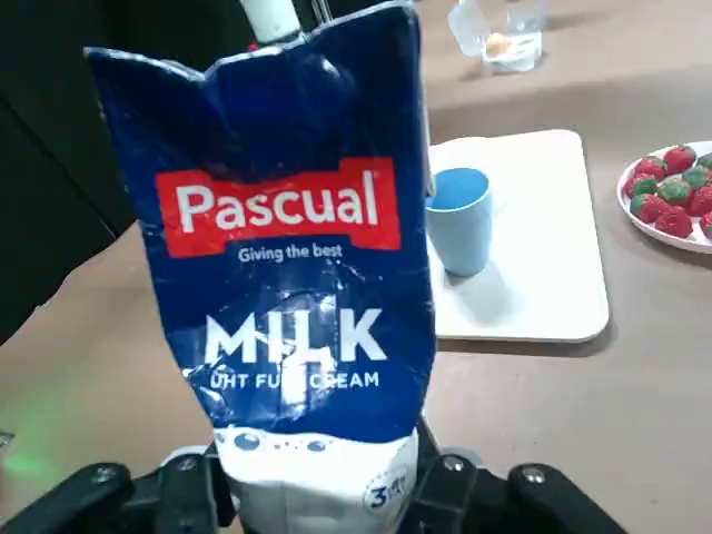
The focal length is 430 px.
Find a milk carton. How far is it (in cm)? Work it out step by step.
Location: (294, 257)
Endpoints: (151, 280), (428, 258)
Size in pixels = sqrt((428 - 151)^2 + (280 - 258)^2) = 278 px
True size: about 6.5 cm
Depth = focal length * true size / size in pixels = 430 * 6.5 / 278 = 10.1 cm
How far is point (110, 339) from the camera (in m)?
0.615
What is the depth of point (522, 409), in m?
0.369
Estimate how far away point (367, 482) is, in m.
0.096
